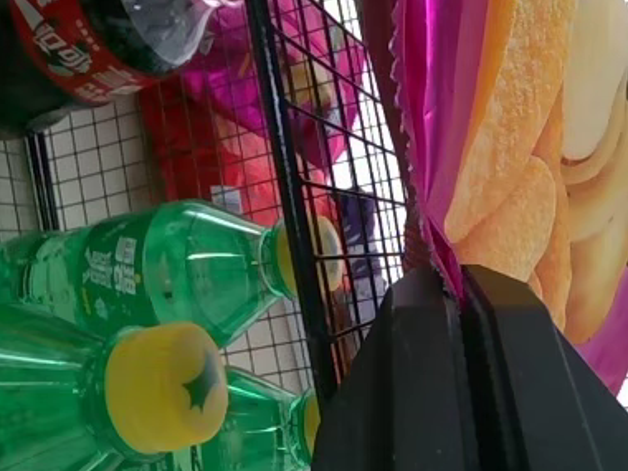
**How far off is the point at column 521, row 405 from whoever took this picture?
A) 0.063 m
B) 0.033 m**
A)

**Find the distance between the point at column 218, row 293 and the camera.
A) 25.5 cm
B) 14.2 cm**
A)

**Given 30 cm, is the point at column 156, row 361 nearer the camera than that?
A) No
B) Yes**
B)

